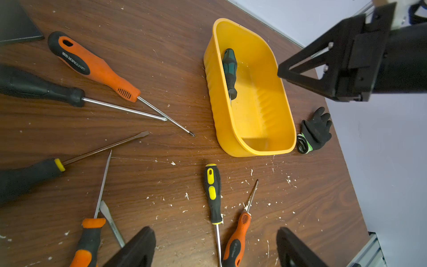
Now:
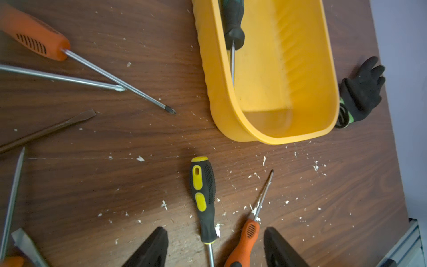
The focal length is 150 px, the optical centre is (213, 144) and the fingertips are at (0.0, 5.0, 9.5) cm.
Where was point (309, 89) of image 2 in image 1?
[277, 125]
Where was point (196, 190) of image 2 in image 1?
[210, 184]
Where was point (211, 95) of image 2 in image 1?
[217, 125]
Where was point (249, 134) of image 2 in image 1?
[243, 148]
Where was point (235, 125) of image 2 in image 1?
[234, 143]
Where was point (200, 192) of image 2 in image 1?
[212, 185]
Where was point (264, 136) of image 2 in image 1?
[253, 150]
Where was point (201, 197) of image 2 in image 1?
[212, 189]
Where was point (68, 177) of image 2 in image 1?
[131, 171]
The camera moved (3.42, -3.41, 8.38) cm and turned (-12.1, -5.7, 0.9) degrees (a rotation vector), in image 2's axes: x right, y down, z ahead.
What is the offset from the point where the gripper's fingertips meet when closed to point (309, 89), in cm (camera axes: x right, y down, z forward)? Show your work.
Same point in image 1: (277, 125)
Lens distortion: small
Corrected for the turn = (277, 125) rotated by (12.1, 5.7, -0.9) degrees = (299, 88)
Parallax in x = 299 - 309 = -10 px
Pixels from centre = 299 - 213 = 86 px
Depth = (focal length * move right - pixels from centre * move ahead) / parallax = (150 * 3.42 - 86 * 8.38) / (-10) = (513 - 720.68) / (-10) = -207.68 / (-10) = 20.8 cm
Right of the camera ~ 13.3 cm
Down from the camera ~ -7.1 cm
Offset = (right, down, depth) - fingertips = (13.3, -7.1, 20.8) - (0.0, 5.0, 9.5) = (13.3, -12.1, 11.3) cm
If I closed now, would that point be between the fingertips? no
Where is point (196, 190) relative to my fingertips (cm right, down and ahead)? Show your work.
Same point in image 1: (210, 184)
Lens distortion: small
Corrected for the turn = (210, 184) rotated by (12.1, 5.7, -0.9) degrees = (225, 151)
Parallax in y = 151 - 190 = -39 px
Pixels from centre = 151 - 144 = 7 px
Depth = (focal length * move down - pixels from centre * move ahead) / parallax = (150 * (-3.41) - 7 * 8.38) / (-39) = (-511.5 - 58.66) / (-39) = -570.16 / (-39) = 14.6 cm
Right of the camera ~ -1.6 cm
Down from the camera ~ 4.2 cm
Offset = (right, down, depth) - fingertips = (-1.6, 4.2, 14.6) - (0.0, 5.0, 9.5) = (-1.6, -0.8, 5.1) cm
If I closed now, would that point be between the fingertips? no
